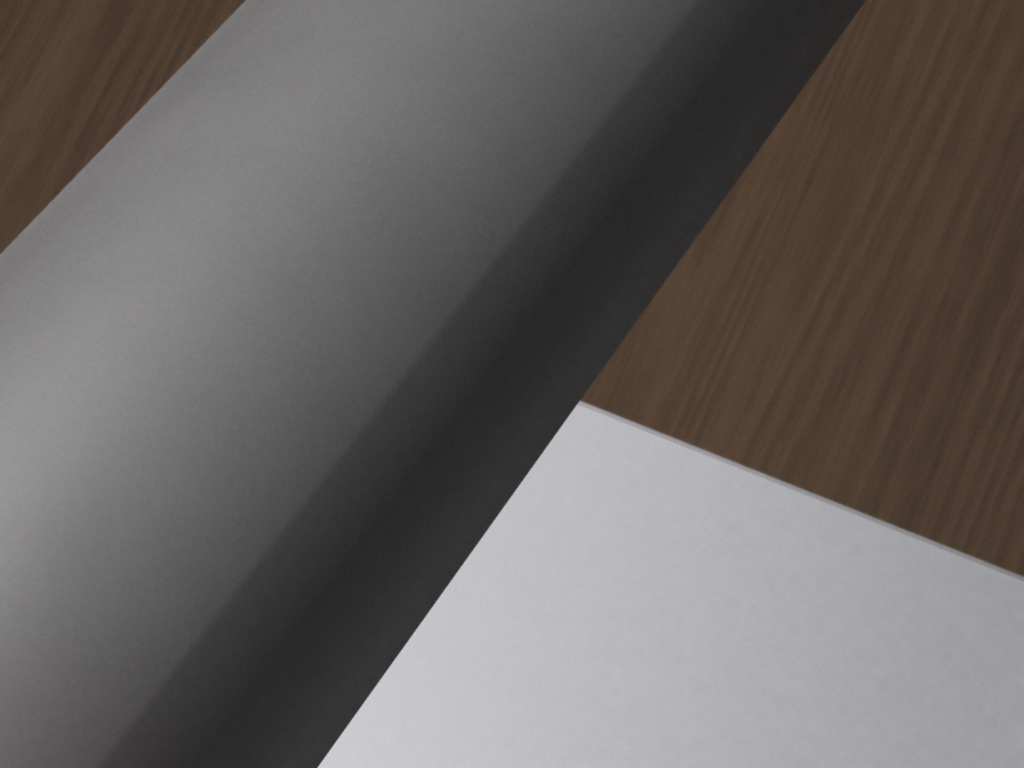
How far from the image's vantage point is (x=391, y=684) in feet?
2.759

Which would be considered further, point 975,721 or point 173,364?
point 975,721

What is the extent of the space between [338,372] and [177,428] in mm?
25

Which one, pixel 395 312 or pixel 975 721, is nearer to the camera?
pixel 395 312

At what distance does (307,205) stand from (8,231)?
154.8 cm

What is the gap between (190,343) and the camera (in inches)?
13.65

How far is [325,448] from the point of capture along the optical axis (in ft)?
1.143

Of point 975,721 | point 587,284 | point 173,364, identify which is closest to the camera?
point 173,364

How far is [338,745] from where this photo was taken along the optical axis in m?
0.835

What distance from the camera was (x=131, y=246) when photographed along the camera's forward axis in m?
0.358

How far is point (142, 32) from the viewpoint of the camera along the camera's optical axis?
1929 mm

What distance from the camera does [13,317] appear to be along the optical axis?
35.1 centimetres

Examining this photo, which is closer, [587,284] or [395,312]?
[395,312]

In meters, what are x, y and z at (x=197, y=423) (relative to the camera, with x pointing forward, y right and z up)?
(0.339, -0.037, -0.005)

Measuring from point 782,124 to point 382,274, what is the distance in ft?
5.135

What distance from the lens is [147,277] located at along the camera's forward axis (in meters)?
0.352

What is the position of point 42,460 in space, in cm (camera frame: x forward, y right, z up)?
(33.2, -5.3, -0.9)

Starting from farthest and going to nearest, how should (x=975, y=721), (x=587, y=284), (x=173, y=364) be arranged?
(x=975, y=721) → (x=587, y=284) → (x=173, y=364)

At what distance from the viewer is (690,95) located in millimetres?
411

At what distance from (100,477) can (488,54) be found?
0.295 feet

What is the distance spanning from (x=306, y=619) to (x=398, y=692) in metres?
0.501

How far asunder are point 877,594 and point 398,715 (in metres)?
0.144

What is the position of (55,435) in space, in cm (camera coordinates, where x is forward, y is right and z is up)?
(33.4, -5.2, -0.6)
